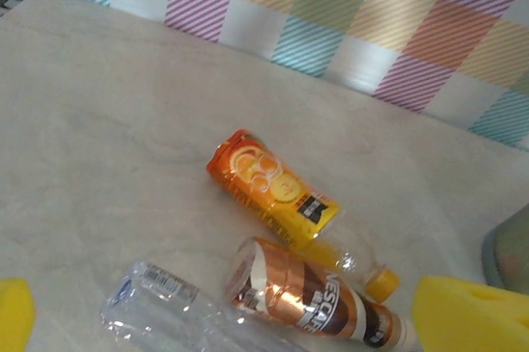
The copper bottle @ (307, 293) sits on which side of the fingers, left or right? right
From the tips of the fingers, how far forward along the approach axis is the copper bottle @ (307, 293) (inches)? Just the number. 5.7
Is 5 inches more than the distance from the fingertips to the orange bottle @ (273, 187)? Return a boolean. false
